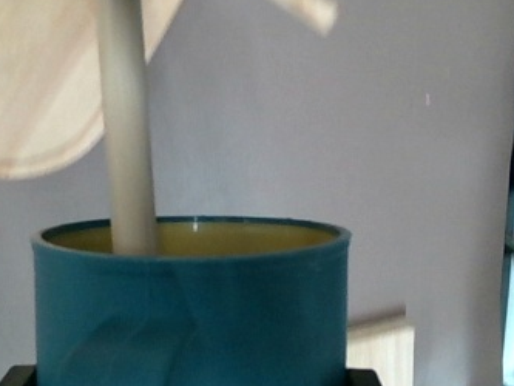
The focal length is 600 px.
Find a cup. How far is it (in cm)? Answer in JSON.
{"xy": [192, 362], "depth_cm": 11.3}
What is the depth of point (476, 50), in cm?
40.2
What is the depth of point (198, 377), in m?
0.113
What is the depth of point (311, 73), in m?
0.386
